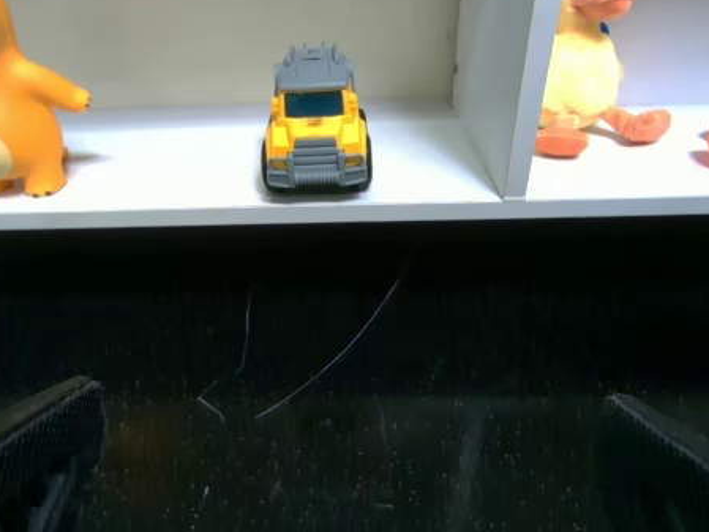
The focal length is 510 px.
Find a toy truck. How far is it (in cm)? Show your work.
Pixel: (318, 142)
Edge pixels: (270, 118), (365, 118)
Size in pixels = 365 - 270 = 95 px
Physical size ≈ 5.3 cm
Distance from the camera = focal length · physical size / size in pixels = 510 · 5.3 / 95 = 28.5 cm
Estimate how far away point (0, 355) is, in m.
0.34
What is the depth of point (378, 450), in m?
0.26
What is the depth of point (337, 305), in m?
0.36
